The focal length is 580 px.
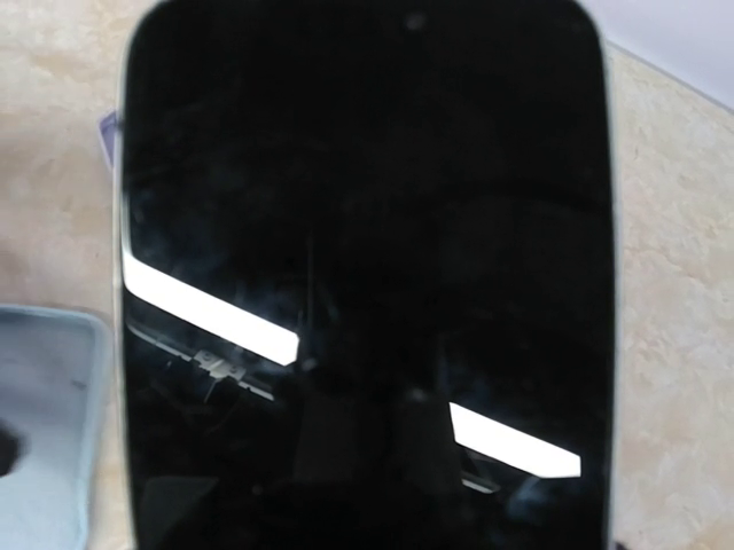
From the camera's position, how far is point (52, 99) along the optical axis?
0.343m

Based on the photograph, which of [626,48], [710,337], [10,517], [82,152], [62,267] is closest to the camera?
[10,517]

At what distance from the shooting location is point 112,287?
301mm

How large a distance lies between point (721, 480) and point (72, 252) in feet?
1.388

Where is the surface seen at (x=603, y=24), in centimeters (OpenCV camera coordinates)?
(23.2, -24.1, 51.1)

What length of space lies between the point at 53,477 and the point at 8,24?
0.315 metres

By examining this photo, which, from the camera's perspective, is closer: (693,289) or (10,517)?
(10,517)

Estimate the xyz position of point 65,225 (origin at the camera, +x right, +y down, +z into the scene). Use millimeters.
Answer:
(-167, -29, 310)

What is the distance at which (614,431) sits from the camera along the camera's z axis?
0.335 metres

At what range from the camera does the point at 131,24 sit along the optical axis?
0.384 m

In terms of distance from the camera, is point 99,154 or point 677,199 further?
point 677,199

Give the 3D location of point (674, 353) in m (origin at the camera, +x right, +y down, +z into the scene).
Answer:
(0.214, 0.053, 0.368)

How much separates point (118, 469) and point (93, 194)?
15.8 centimetres

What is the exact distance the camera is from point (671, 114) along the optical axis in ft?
1.586

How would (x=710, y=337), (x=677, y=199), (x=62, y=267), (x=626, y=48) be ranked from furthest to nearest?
(x=626, y=48), (x=677, y=199), (x=710, y=337), (x=62, y=267)

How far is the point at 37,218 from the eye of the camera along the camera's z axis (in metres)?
0.307

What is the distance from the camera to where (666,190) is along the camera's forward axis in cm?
43.6

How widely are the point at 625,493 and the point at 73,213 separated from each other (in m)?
0.360

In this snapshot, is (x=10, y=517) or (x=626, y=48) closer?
(x=10, y=517)

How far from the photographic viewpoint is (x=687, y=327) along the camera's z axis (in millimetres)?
381

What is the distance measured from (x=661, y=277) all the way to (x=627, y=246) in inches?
1.32

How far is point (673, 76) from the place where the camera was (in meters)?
0.516

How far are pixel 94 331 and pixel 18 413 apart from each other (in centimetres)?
5.7
